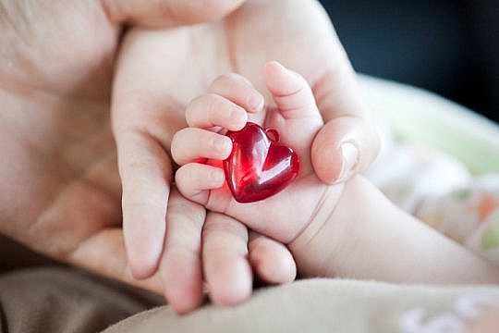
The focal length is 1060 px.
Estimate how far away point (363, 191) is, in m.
0.422
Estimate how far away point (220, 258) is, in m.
0.348
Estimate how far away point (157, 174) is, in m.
0.385
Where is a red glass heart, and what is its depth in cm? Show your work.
Location: (259, 164)
Edge pixels: (257, 200), (259, 126)
Size in pixels = √((259 - 257)² + (200 - 126)²) = 74 px
Physical size ≈ 2.6 cm
Distance from the camera = focal length · physical size / size in pixels = 1060 · 2.6 / 74 = 37.2 cm
